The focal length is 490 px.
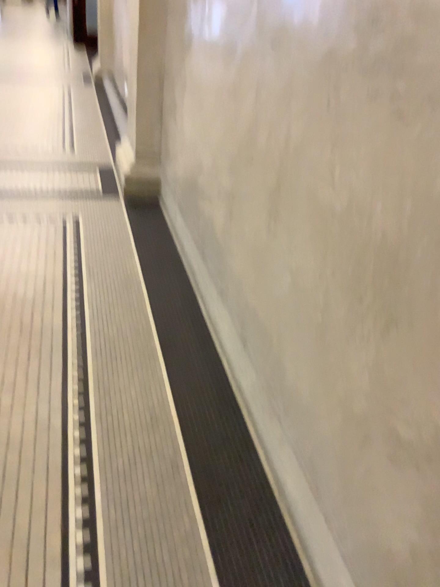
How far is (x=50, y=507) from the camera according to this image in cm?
151

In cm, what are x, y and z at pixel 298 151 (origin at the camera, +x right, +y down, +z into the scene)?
(22, -40, 138)

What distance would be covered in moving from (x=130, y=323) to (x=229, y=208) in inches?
30.4

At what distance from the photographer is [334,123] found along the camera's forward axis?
1.18 meters

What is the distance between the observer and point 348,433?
46.6 inches

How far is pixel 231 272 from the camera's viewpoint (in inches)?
79.4

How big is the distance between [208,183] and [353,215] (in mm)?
1276

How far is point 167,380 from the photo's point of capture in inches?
80.9

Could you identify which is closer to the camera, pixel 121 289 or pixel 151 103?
pixel 121 289

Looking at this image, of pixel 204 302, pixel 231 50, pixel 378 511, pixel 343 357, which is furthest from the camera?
pixel 204 302

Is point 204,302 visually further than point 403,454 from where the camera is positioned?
Yes

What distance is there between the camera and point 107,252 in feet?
9.71

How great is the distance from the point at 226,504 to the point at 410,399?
88 centimetres

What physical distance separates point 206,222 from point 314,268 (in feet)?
3.68

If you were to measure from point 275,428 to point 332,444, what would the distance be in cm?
40

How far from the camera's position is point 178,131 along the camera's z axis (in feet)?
9.51

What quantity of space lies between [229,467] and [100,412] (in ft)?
1.75

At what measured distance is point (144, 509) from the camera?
1544mm

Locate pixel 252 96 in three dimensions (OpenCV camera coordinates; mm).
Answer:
(110, -689, 1711)

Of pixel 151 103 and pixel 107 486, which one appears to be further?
pixel 151 103

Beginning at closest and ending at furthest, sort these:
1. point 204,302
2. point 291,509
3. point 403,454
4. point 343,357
point 403,454, point 343,357, point 291,509, point 204,302

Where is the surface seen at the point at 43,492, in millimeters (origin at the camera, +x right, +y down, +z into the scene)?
(-566, 642, 1550)

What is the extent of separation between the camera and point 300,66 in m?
1.35
